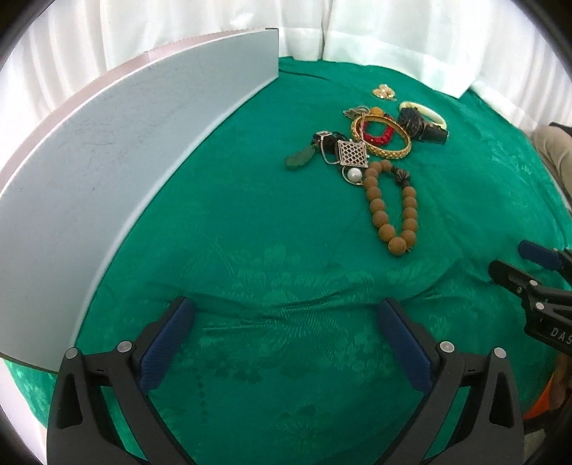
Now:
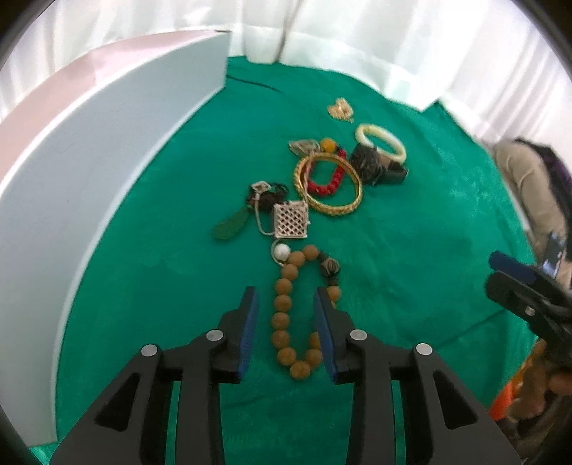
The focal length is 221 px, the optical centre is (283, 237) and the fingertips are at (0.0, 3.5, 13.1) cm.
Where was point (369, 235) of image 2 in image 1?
[422, 175]
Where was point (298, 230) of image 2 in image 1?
[360, 160]
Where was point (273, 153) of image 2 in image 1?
[330, 119]
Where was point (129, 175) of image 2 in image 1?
[202, 131]
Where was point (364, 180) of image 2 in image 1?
[411, 136]
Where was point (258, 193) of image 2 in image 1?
[322, 137]
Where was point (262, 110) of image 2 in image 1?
[315, 91]
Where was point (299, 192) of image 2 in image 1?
[356, 140]
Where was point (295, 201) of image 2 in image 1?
[354, 142]
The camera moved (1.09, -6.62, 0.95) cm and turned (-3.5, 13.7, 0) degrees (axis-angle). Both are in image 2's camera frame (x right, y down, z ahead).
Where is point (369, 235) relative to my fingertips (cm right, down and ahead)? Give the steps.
Same point in image 1: (422, 175)
Lens distortion: too large to triangulate
Depth ≈ 17.9 cm
Right of the camera ≈ 7.4 cm
Down from the camera ≈ -0.2 cm
From the fingertips = (right, down, depth) - fingertips = (7.4, -0.2, 17.9) - (0.0, 3.5, 13.1) = (7.4, -3.7, 4.8) cm
Would closing now pinch that exact spot? no
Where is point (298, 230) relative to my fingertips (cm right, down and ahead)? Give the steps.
Same point in image 1: (360, 160)
Lens distortion: too large to triangulate
Depth ≈ 15.9 cm
Right of the camera = (x - centre x) * depth / focal length = (298 - 283) * 15.9 / 221 = 1.1 cm
Down from the camera = (y - centre y) * depth / focal length = (230 - 237) * 15.9 / 221 = -0.5 cm
From the fingertips = (right, down, depth) - fingertips = (1.1, -0.5, 15.9) - (0.0, 3.5, 13.1) = (1.1, -4.0, 2.8) cm
Would closing now pinch that exact spot? no
